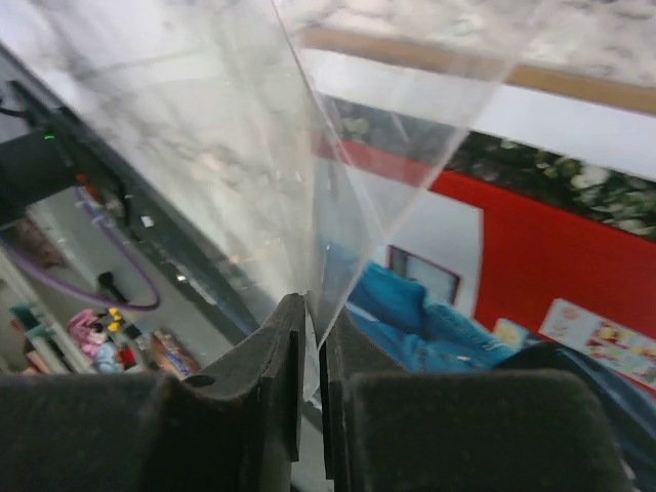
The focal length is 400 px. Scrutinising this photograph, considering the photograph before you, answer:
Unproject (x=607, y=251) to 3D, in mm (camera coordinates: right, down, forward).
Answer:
(74, 1, 107)

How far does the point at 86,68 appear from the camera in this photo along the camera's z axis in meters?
0.28

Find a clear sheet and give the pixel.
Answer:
[256,133]

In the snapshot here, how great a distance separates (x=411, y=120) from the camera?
125 millimetres

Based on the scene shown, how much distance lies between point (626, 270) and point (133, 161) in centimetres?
33.1

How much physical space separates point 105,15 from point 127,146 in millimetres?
106

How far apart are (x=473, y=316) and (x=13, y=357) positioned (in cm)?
318.9

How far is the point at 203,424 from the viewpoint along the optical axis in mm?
50

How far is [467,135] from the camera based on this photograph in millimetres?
116

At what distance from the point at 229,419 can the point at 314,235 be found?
0.470ft

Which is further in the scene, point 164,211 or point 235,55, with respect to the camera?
point 164,211

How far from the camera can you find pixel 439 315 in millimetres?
167

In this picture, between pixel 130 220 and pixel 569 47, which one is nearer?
pixel 569 47

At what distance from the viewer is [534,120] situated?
0.10m

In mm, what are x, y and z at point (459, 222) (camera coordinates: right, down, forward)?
(43, -8, 135)

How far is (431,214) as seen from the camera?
0.14m

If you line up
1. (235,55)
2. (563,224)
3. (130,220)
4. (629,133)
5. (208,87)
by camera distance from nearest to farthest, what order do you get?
(629,133)
(563,224)
(235,55)
(208,87)
(130,220)

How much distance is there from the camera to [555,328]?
0.13 m
